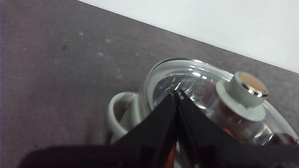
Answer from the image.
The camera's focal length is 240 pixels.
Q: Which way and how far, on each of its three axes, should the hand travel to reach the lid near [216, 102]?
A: Right: 4.9 cm / down: 9.8 cm / forward: 14.6 cm
